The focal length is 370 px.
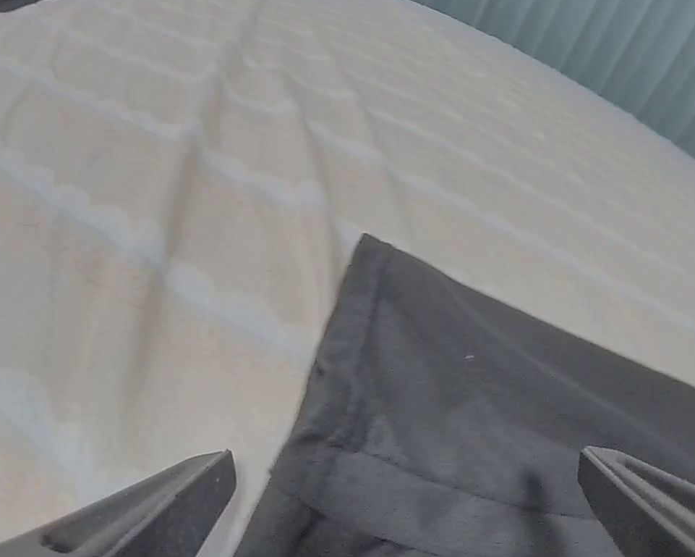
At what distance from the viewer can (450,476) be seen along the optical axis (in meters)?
0.101

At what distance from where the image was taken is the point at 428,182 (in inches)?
9.58

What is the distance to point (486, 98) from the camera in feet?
1.415

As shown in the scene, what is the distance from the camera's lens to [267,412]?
4.84 inches

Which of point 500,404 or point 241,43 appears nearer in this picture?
point 500,404

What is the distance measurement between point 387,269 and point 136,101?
0.207 meters

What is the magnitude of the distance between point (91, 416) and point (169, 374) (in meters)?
0.029

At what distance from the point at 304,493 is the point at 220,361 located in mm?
58

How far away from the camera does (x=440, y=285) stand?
15.4cm

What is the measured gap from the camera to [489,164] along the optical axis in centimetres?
29.2

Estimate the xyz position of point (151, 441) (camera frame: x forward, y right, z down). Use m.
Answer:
(0.106, -0.062, 0.050)

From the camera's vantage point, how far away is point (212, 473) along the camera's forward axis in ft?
0.291

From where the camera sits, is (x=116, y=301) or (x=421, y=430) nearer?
(x=421, y=430)

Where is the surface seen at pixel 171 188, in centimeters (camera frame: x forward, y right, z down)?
(17.2, -8.5, -4.2)

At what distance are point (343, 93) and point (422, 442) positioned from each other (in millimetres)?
287

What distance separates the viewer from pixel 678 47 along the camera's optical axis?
91.2cm

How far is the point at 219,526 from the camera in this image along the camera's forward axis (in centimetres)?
9.6

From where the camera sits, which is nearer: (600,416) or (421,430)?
(421,430)

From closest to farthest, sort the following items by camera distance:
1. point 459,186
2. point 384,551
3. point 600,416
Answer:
point 384,551 < point 600,416 < point 459,186

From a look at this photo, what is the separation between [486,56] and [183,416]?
0.820 meters

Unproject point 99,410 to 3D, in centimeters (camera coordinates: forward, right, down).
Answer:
(10.7, -8.0, 4.1)

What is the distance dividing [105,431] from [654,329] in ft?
0.981

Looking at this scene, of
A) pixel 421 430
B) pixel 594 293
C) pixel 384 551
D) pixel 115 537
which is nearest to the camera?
pixel 115 537
